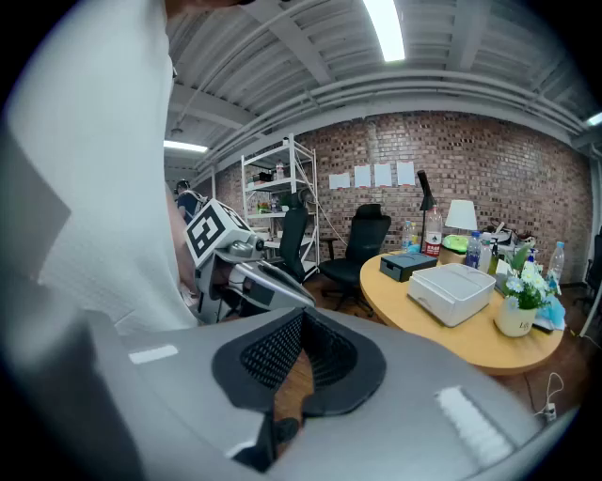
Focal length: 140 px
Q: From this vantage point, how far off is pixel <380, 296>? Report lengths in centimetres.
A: Somewhere near 42.8 cm.
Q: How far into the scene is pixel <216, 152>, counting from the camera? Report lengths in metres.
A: Depth: 2.587 m.
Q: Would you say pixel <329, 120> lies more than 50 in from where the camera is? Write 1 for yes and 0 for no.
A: 1
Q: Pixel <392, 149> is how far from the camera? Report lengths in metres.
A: About 1.374 m.
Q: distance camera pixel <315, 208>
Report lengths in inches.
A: About 76.9 in.
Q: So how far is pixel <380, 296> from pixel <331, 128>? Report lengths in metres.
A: Close to 2.160 m.
